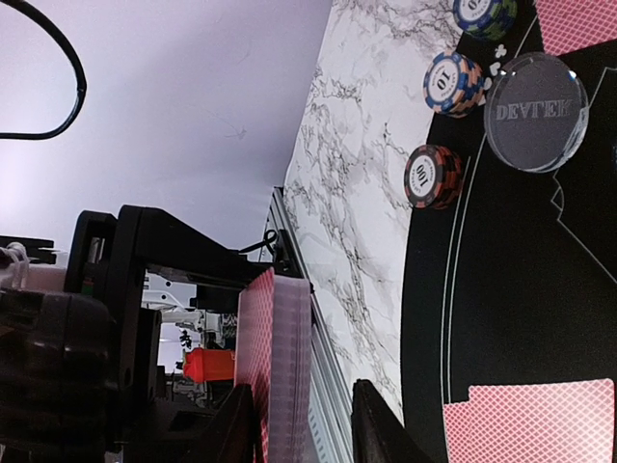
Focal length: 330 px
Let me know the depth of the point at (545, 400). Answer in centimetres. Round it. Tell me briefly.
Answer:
It's about 11 cm away.
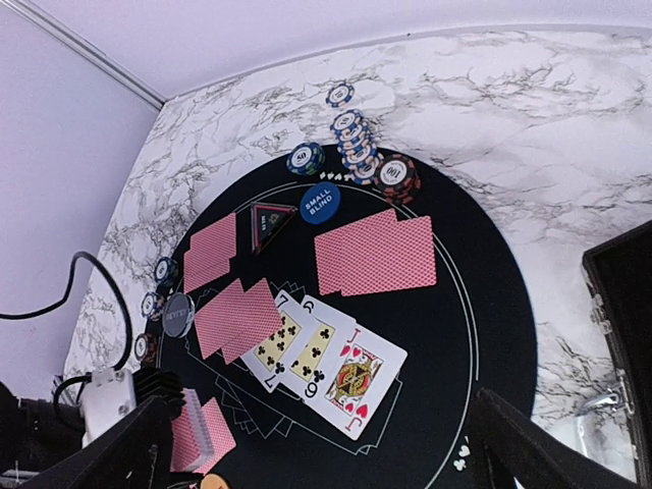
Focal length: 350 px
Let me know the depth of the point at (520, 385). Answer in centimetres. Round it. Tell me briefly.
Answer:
It's about 21 cm away.
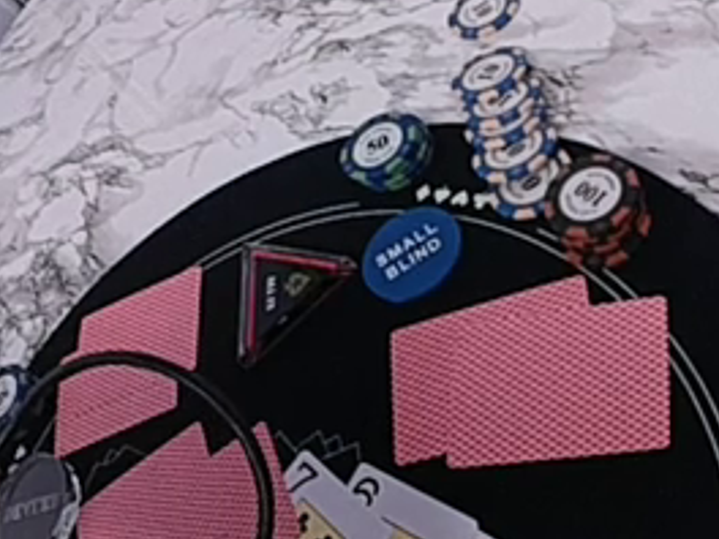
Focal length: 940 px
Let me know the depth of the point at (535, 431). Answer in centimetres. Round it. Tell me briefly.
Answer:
It's about 35 cm away.
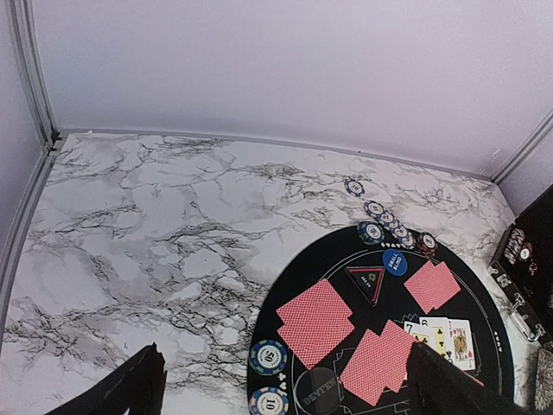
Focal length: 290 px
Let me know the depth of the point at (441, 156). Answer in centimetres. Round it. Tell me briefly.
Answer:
It's about 66 cm away.
